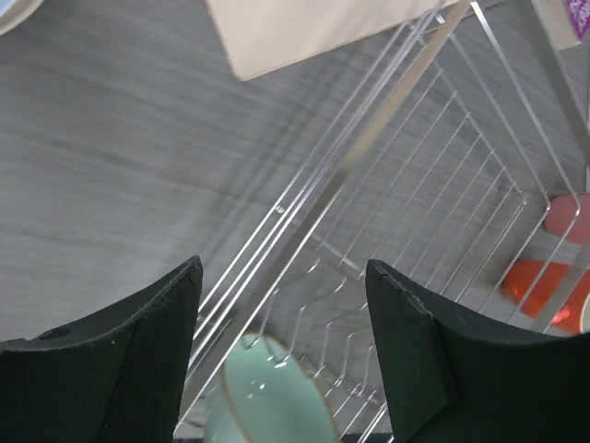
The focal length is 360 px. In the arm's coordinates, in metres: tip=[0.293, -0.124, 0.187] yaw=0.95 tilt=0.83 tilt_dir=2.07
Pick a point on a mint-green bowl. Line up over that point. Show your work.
Mint-green bowl: at (263, 401)
Where the gripper would land: (200, 217)
Gap right in the picture ~ 0.032 m
Gap up in the picture ~ -0.142 m
Picture right, in the arm's axes = (cos(yaw), sin(yaw)) = (cos(0.95), sin(0.95)) = (0.582, 0.813)
Picture up, in the arm's axes = (-sin(yaw), cos(yaw)) = (-0.813, 0.582)
Move = gap right * picture right + gap up * picture up = 0.032 * (0.582, 0.813) + (-0.142) * (-0.813, 0.582) = (0.134, -0.057) m
New position = tip + move = (0.293, -0.124) + (0.134, -0.057) = (0.427, -0.181) m
Distance to move = sqrt(0.134**2 + (-0.057)**2) = 0.146 m
Lined up before the move (within 0.02 m)? 0.146 >= 0.02, so no
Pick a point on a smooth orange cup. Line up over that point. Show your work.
Smooth orange cup: at (572, 318)
Where the gripper would land: (200, 217)
Gap right in the picture ~ 0.384 m
Gap up in the picture ~ -0.123 m
Picture right, in the arm's axes = (cos(yaw), sin(yaw)) = (cos(0.95), sin(0.95)) = (0.582, 0.813)
Picture up, in the arm's axes = (-sin(yaw), cos(yaw)) = (-0.813, 0.582)
Move = gap right * picture right + gap up * picture up = 0.384 * (0.582, 0.813) + (-0.123) * (-0.813, 0.582) = (0.323, 0.241) m
New position = tip + move = (0.293, -0.124) + (0.323, 0.241) = (0.616, 0.117) m
Distance to move = sqrt(0.323**2 + 0.241**2) = 0.403 m
Lined up before the move (within 0.02 m)? 0.403 >= 0.02, so no
